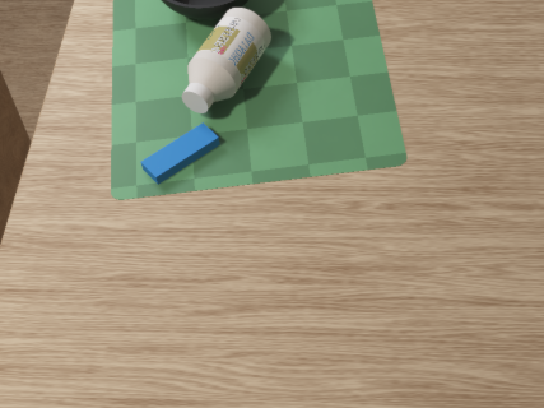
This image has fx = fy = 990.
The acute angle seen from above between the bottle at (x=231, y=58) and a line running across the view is 63°.
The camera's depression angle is 52°.
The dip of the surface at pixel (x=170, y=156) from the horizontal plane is 0°.
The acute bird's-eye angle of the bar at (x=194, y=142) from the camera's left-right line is 39°.
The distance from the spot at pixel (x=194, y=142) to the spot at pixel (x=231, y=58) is 3.7 inches.
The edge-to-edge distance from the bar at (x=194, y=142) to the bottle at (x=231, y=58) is 0.4 inches.
